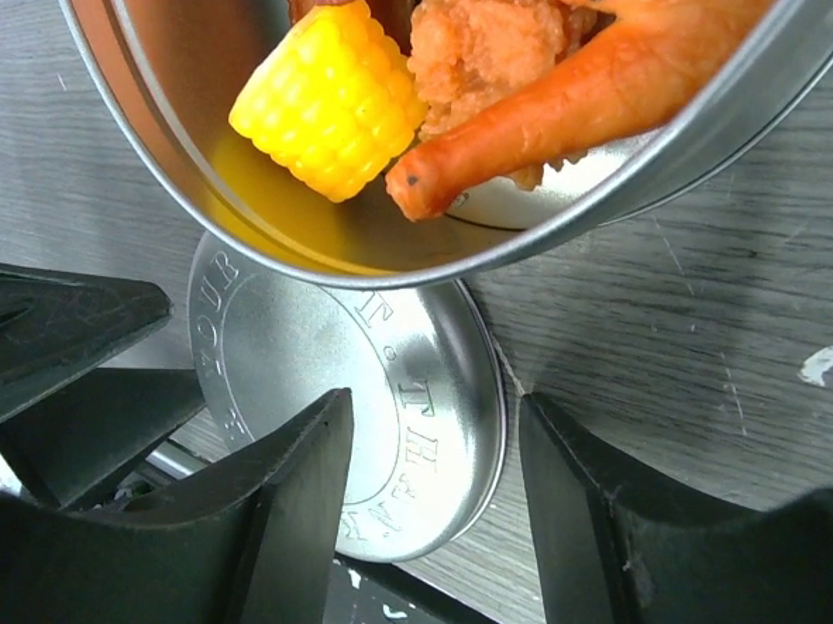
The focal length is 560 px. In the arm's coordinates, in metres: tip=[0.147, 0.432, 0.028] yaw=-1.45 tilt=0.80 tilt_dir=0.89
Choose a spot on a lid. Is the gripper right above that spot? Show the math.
Lid: at (276, 338)
Where the gripper would land: (441, 400)
Error right in the image ~ -0.064 m
Error up in the image ~ 0.007 m
Image right, in the arm's axes = (cos(yaw), sin(yaw)) = (cos(-1.45), sin(-1.45)) = (0.121, -0.993)
Image up, in the arm's axes = (-sin(yaw), cos(yaw)) = (0.993, 0.121)
Move = error right * image right + error up * image up = -0.064 * (0.121, -0.993) + 0.007 * (0.993, 0.121) = (-0.001, 0.064) m
Goal = tip + move = (0.147, 0.432) + (-0.001, 0.064) = (0.146, 0.496) m
Length of the move = sqrt((-0.001)**2 + 0.064**2) = 0.064 m
Lined up (within 0.02 m)? 0.064 >= 0.02, so no
